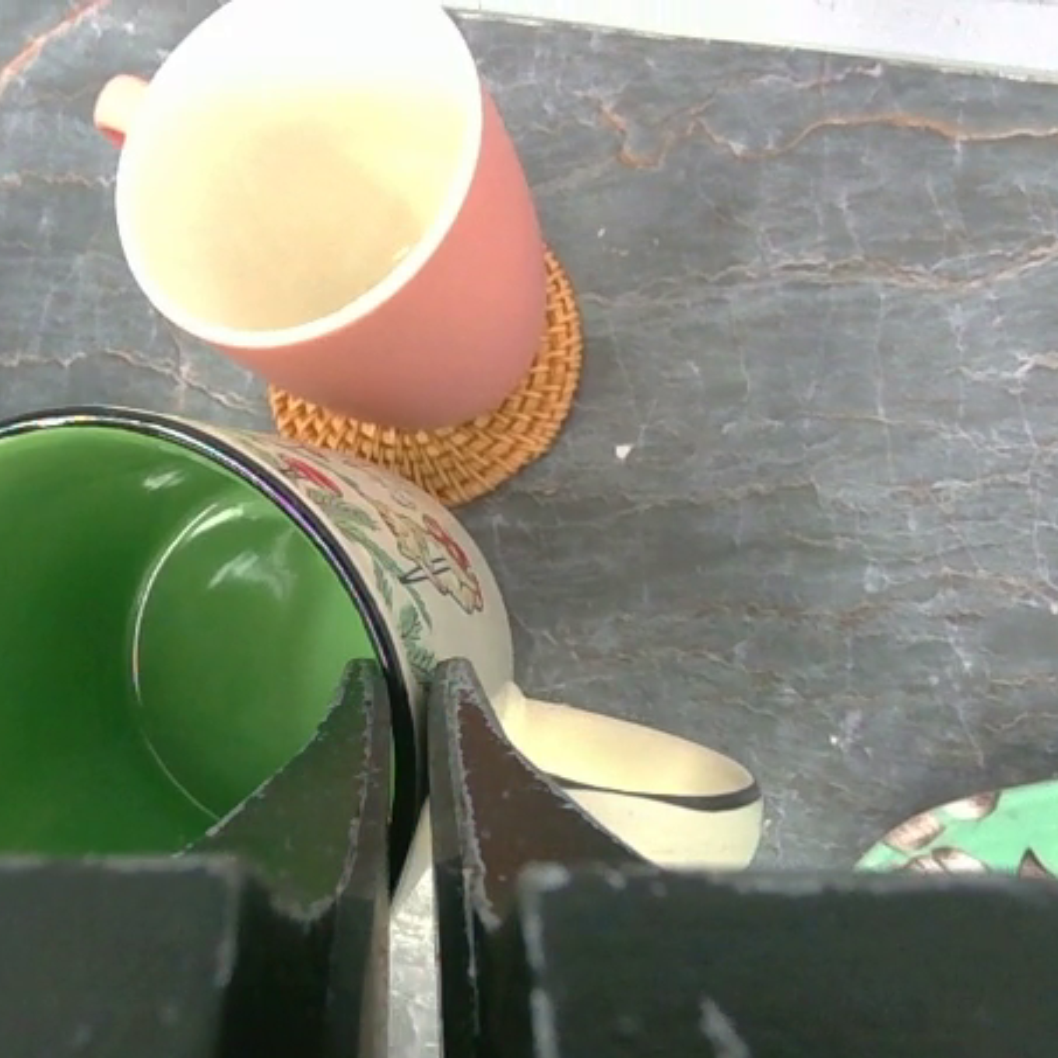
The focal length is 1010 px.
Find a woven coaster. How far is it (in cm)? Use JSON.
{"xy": [461, 456], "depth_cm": 29.4}
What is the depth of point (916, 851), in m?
0.23
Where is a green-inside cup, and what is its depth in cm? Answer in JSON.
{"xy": [89, 631], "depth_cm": 20.2}
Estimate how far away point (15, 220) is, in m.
0.37
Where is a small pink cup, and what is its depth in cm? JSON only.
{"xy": [323, 197], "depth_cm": 26.0}
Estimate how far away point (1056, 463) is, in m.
0.25
